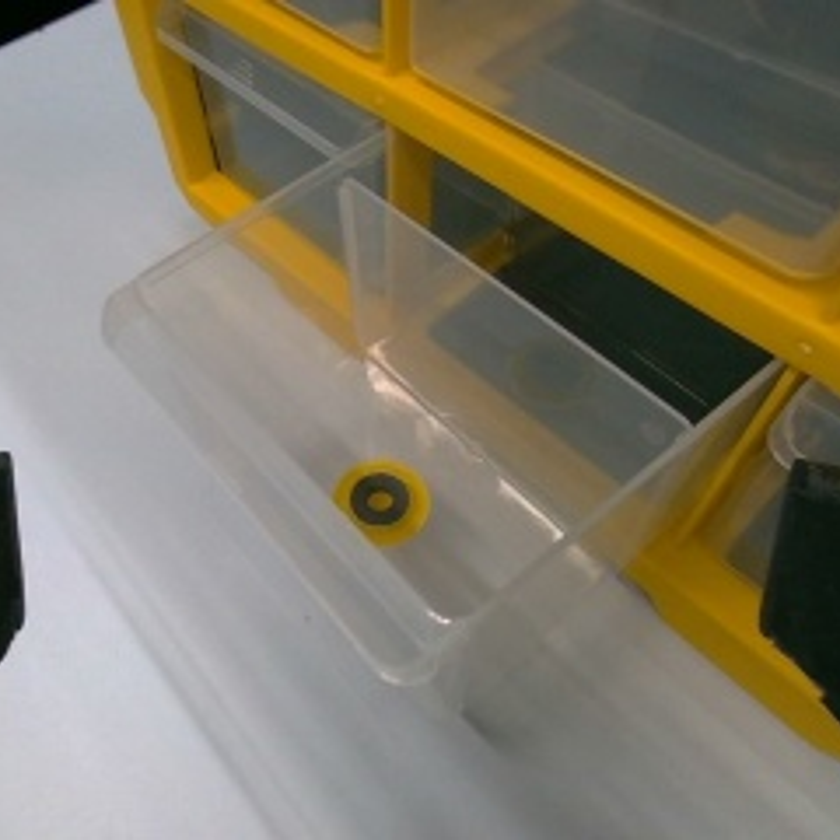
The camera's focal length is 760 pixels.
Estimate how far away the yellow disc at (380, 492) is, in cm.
24.2
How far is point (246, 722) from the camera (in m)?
0.226
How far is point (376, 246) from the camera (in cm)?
21.9
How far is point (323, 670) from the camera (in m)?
0.233
